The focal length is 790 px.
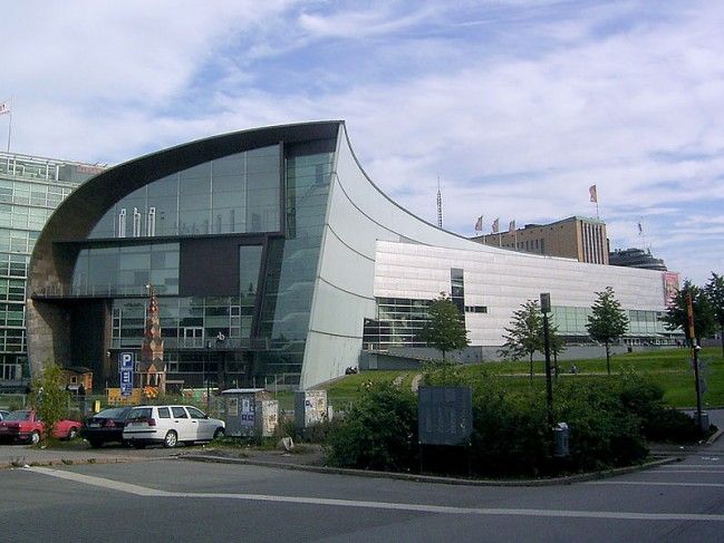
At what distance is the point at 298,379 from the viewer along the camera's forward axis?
194ft

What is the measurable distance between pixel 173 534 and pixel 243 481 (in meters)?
6.55

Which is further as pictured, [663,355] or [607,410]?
[663,355]

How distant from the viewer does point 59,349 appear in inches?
2679

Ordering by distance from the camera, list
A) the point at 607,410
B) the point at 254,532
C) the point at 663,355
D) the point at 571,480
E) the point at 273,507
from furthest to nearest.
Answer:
the point at 663,355
the point at 607,410
the point at 571,480
the point at 273,507
the point at 254,532

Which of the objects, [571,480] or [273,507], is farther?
[571,480]

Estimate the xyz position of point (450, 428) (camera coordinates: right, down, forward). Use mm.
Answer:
(1881, 3358, 16767)

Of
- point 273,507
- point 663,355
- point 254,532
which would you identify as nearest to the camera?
point 254,532

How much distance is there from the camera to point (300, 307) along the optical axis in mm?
59528

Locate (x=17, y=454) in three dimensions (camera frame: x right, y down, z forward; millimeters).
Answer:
(-10473, 5558, 23852)

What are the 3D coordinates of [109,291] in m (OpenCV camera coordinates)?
(-21.23, 1.69, 66.11)

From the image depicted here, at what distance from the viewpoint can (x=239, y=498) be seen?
528 inches

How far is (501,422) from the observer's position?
16596 mm

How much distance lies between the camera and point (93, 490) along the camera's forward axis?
14762 millimetres

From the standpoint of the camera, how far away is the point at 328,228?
2355 inches

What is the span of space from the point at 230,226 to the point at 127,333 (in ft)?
42.6

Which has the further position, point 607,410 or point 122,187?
point 122,187

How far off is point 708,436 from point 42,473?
20981 mm

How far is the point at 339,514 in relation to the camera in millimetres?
11609

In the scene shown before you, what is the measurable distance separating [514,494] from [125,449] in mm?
15211

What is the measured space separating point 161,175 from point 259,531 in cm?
5918

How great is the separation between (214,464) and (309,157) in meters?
45.4

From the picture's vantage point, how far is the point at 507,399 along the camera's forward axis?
57.5ft
